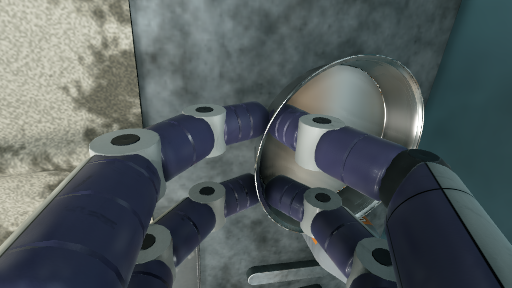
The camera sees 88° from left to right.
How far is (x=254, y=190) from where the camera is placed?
0.20m

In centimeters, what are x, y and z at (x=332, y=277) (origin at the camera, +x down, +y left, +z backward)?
(23.4, -13.4, -46.8)

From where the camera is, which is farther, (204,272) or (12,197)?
(204,272)

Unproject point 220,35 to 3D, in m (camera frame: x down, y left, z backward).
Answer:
(-0.105, 0.034, -0.259)

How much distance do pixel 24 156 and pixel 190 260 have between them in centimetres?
22.8

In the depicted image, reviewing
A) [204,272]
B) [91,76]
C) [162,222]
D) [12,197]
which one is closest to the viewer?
[162,222]

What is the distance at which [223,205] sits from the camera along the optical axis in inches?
7.26

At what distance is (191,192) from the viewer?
0.18m

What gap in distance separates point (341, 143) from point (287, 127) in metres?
0.04

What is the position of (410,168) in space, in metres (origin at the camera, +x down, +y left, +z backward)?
(0.010, -0.062, -0.107)

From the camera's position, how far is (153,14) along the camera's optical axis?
0.24 metres

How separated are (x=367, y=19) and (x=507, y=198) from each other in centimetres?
23.4

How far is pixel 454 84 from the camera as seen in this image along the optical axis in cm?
32.1

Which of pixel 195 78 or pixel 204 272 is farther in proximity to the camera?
pixel 204 272

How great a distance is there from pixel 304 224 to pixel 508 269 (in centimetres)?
13.2

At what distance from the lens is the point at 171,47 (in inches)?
9.95

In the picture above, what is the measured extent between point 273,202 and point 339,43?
0.19 meters

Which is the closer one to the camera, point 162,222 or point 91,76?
point 162,222

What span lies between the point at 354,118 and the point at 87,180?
8.02 inches

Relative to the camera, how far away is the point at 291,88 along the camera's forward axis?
17.8cm

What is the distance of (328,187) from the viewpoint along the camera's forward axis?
256 mm

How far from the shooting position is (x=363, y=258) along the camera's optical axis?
13.6cm

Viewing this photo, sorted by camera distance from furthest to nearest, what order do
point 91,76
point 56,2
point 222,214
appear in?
point 91,76 → point 56,2 → point 222,214
